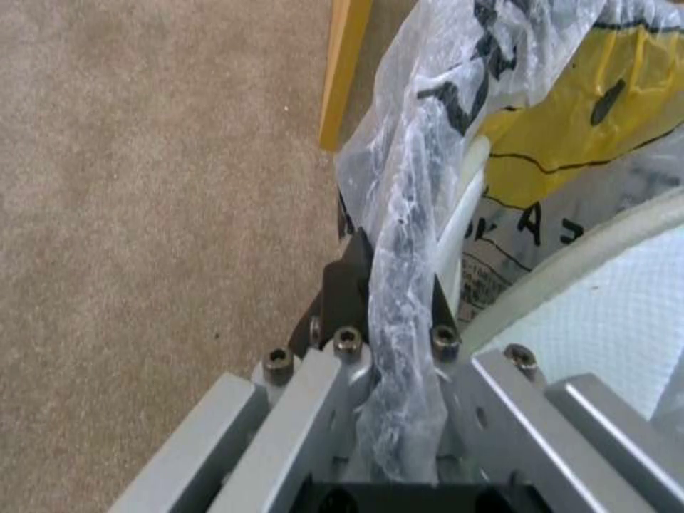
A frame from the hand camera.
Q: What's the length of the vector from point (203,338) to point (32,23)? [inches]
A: 16.5 inches
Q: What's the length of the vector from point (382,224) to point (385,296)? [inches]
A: 0.9 inches
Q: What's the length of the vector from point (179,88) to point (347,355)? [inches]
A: 19.5 inches
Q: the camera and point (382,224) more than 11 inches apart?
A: Nope
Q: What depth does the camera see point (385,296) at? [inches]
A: 4.3 inches
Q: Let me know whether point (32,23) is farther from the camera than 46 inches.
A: Nope
